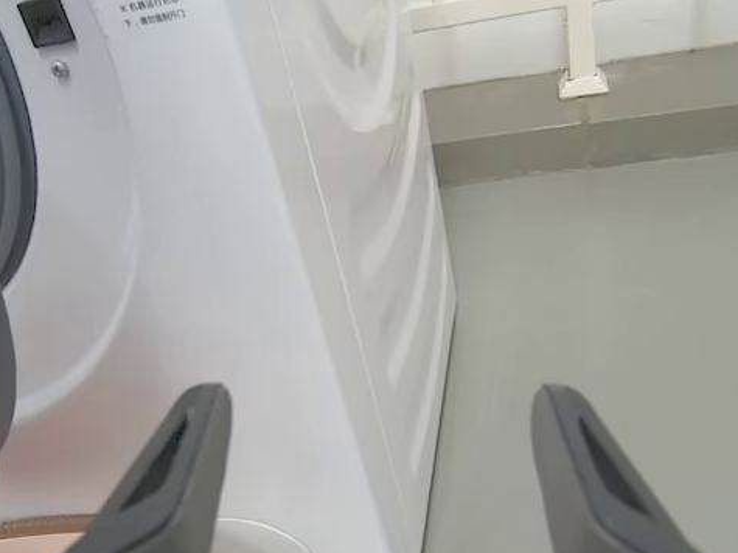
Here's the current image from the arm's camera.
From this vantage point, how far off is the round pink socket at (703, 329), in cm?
Not in the image
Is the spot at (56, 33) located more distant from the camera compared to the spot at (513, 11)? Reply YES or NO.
NO
